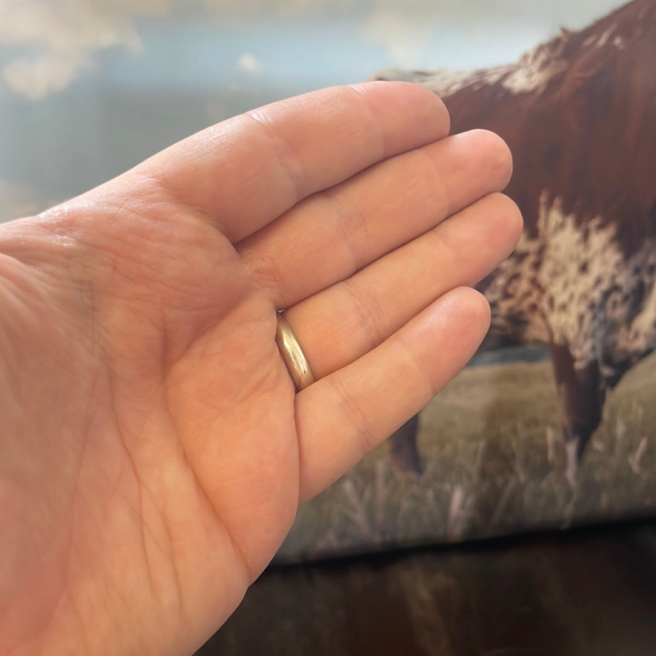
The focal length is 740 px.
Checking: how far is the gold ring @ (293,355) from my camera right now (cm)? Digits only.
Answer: 18.5
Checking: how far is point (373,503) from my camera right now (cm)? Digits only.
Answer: 26.8
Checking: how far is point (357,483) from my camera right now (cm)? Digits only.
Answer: 26.6
